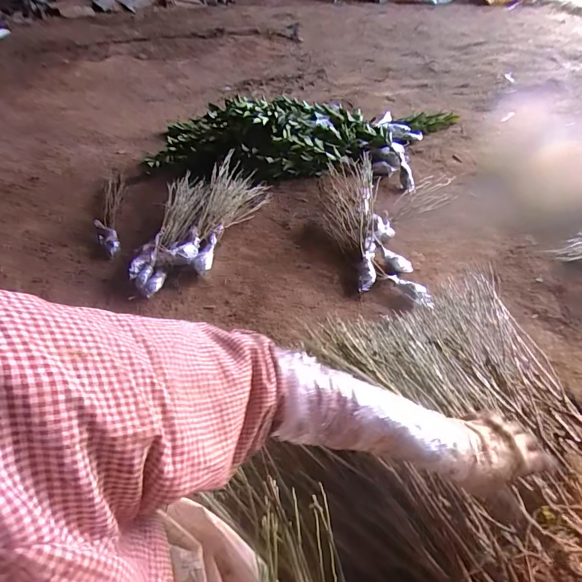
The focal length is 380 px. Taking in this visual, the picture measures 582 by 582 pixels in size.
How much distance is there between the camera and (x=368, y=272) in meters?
1.230

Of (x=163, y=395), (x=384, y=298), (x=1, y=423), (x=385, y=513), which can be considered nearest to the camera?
(x=1, y=423)

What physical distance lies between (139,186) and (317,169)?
75.3 centimetres

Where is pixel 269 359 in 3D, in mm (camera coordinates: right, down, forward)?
(-20, 64, 355)

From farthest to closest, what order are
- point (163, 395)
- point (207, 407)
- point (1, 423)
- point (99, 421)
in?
1. point (207, 407)
2. point (163, 395)
3. point (99, 421)
4. point (1, 423)

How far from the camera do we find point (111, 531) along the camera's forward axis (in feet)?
0.635

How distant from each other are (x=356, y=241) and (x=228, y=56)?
1689 millimetres

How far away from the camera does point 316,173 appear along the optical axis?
64.08 inches

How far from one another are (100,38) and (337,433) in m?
2.810

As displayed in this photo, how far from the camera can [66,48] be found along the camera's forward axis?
2220 mm

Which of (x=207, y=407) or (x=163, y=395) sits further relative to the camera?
(x=207, y=407)

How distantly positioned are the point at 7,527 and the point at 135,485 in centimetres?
6.5

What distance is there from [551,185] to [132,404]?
2052 millimetres

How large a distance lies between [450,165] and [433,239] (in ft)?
2.030

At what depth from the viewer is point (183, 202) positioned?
1.361 m

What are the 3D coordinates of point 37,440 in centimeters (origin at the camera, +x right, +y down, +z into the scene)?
(-10.7, 6.3, 16.1)

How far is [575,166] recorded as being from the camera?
1.751 metres

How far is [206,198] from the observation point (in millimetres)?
1400

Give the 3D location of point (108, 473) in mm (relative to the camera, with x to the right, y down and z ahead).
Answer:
(-91, 91, 190)

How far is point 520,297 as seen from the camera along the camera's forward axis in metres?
1.260

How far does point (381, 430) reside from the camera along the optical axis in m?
0.378

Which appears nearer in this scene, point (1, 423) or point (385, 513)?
point (1, 423)

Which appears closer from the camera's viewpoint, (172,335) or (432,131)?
(172,335)
